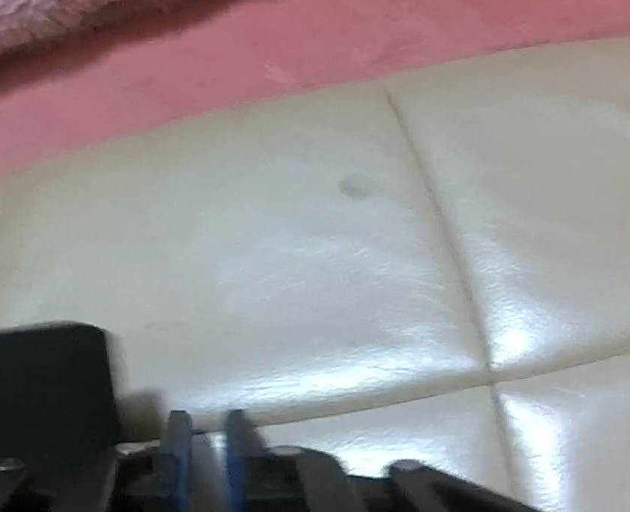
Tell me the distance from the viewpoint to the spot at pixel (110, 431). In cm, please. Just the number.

14.6

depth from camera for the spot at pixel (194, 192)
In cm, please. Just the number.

22.7

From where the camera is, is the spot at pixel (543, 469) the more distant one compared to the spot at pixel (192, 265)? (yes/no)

No.

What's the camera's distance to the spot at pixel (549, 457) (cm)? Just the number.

14.8

